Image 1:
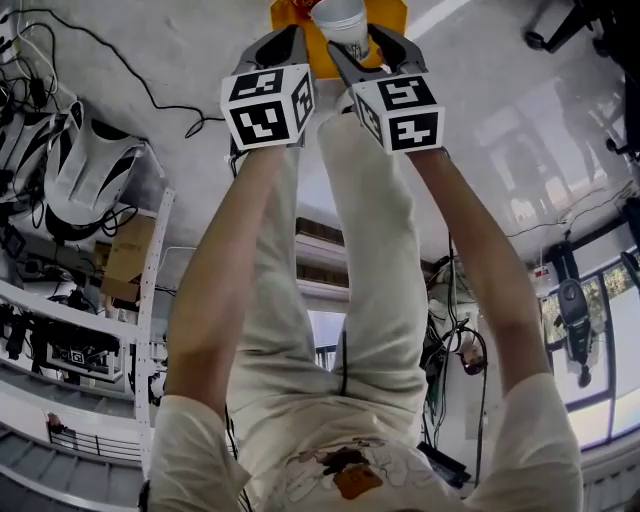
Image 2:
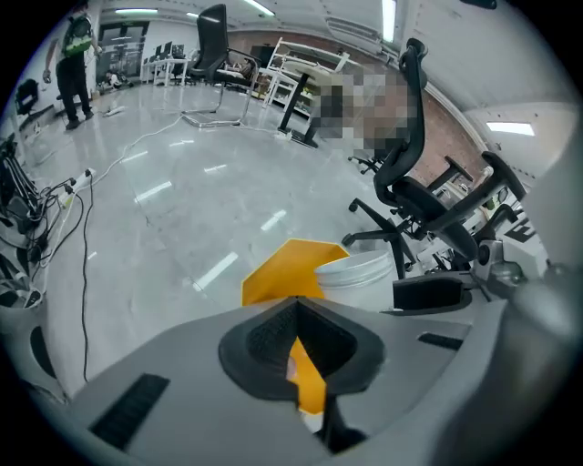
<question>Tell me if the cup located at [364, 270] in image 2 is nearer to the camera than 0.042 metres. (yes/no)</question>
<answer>no</answer>
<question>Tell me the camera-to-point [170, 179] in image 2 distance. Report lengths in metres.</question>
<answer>around 0.483 metres</answer>
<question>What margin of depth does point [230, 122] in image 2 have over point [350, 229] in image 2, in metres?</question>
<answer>around 0.205 metres</answer>
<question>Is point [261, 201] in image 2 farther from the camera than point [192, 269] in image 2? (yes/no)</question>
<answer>yes</answer>
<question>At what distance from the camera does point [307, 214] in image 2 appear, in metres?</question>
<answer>around 0.718 metres</answer>
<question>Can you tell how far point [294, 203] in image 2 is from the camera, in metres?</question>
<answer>around 0.728 metres</answer>
